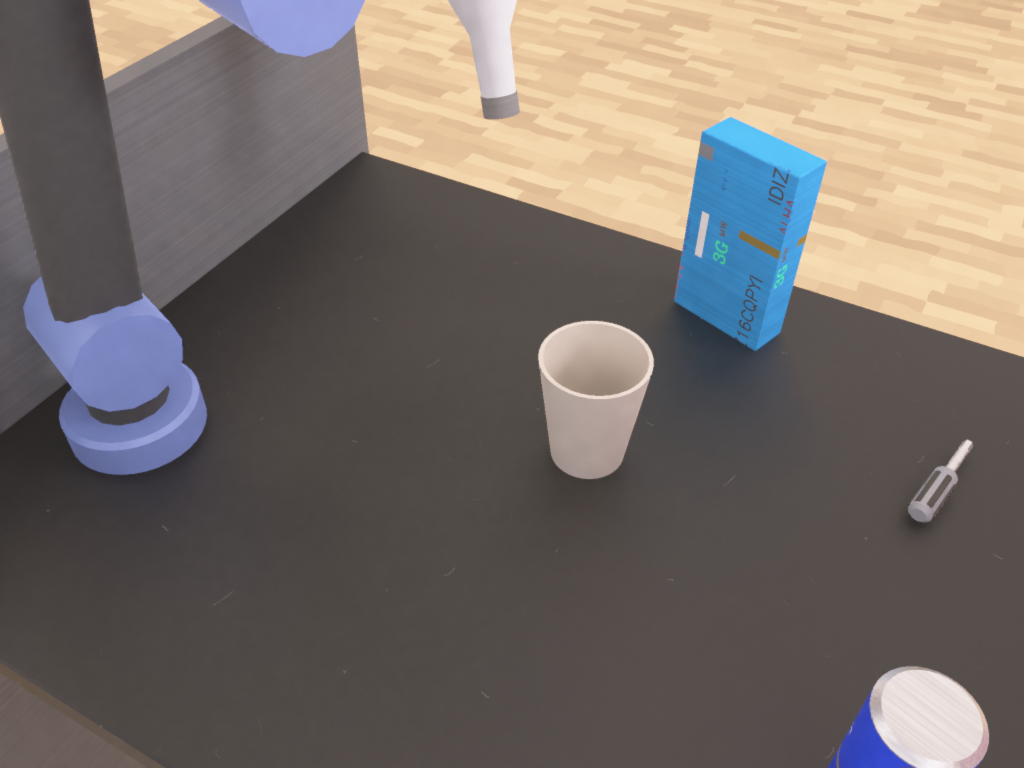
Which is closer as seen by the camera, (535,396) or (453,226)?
(535,396)

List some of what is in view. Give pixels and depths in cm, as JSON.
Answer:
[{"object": "box", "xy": [746, 229], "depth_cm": 75.2}]

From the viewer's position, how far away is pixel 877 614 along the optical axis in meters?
0.625

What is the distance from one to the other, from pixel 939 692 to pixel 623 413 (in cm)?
27.4

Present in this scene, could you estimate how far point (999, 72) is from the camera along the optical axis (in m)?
2.993

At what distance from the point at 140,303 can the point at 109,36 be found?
293.1cm

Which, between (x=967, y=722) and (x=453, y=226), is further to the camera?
(x=453, y=226)

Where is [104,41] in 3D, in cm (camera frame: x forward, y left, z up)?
(310.6, 135.2, 113.6)

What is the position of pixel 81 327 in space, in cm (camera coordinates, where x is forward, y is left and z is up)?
(62.4, 28.7, 3.8)

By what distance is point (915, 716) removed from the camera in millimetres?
433

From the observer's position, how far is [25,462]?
0.715 meters

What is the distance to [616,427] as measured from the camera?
0.661 metres

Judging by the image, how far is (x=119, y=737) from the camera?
56.3 centimetres

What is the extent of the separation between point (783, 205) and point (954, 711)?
401 millimetres

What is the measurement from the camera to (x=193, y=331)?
825 millimetres

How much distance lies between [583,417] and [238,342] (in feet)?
1.107

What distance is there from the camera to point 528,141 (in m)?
2.663

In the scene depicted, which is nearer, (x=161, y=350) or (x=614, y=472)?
(x=161, y=350)
